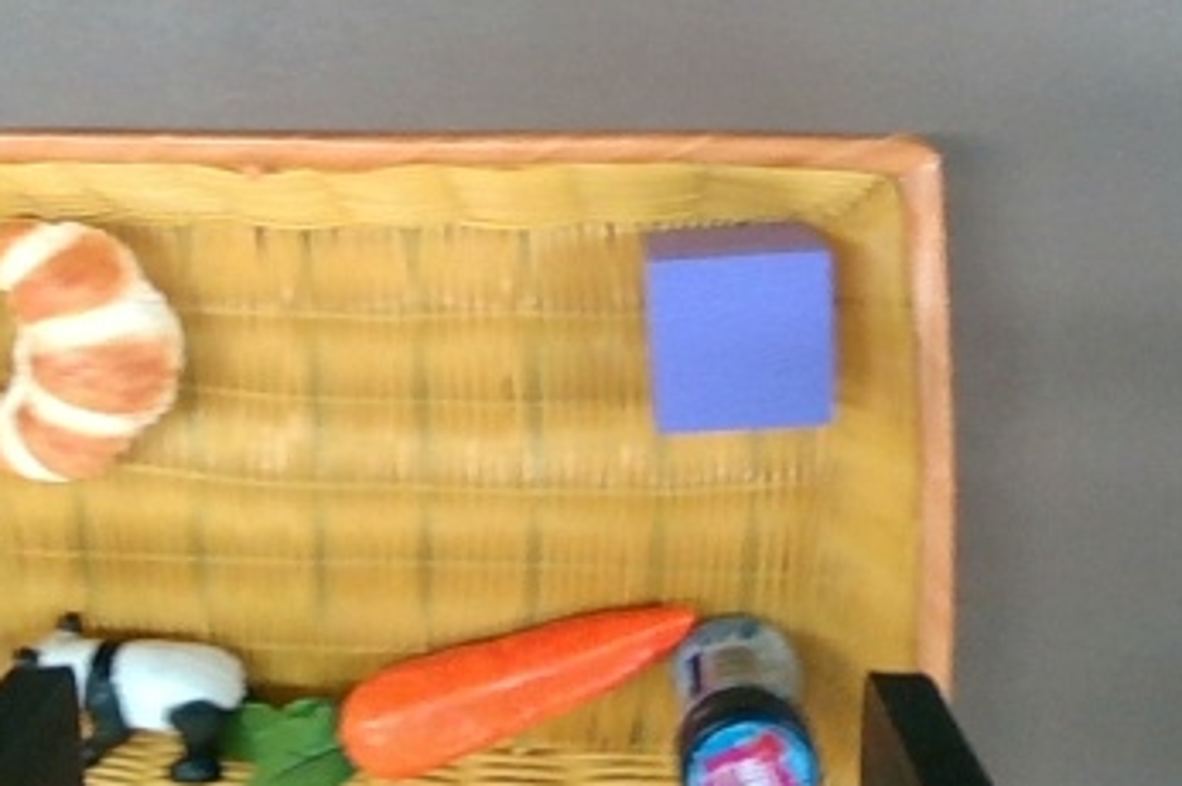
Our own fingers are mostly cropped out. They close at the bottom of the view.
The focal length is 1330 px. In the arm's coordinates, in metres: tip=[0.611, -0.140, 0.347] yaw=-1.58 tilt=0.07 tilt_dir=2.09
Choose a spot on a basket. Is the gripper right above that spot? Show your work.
Basket: pixel (411, 456)
Where the gripper would land: (579, 303)
Offset right in the picture ≈ -0.066 m
Offset up in the picture ≈ -0.060 m
Picture right, in the arm's axes = (cos(yaw), sin(yaw)) = (cos(-1.58), sin(-1.58)) = (-0.009, -1.000)
Picture up, in the arm's axes = (-sin(yaw), cos(yaw)) = (1.000, -0.009)
Move = offset right · picture right + offset up · picture up = -0.066 · (-0.009, -1.000) + (-0.060) · (1.000, -0.009) = (-0.059, 0.067) m
Goal = tip + move = (0.611, -0.140) + (-0.059, 0.067) = (0.552, -0.073) m
Length of the move = √((-0.059)² + 0.067²) = 0.089 m
Lined up (within 0.02 m)? 0.089 ≥ 0.02, so no
